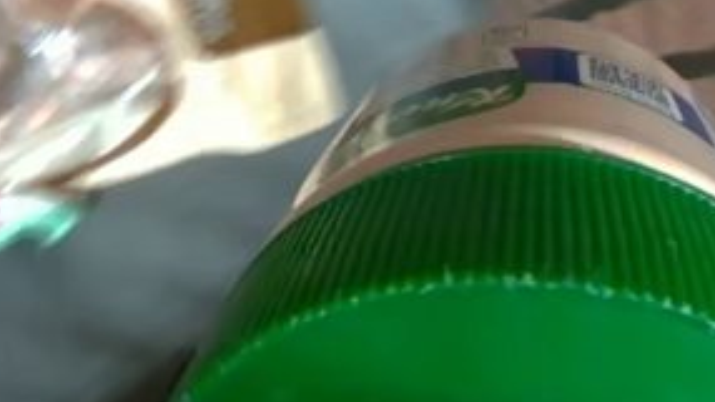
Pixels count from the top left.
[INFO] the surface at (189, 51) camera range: 0.36 m
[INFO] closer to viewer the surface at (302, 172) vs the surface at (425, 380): The surface at (425, 380)
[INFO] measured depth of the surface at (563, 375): 0.06 m
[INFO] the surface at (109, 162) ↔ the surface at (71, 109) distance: 0.03 m
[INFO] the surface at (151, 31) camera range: 0.35 m
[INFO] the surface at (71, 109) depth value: 0.35 m
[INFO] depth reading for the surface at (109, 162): 0.36 m
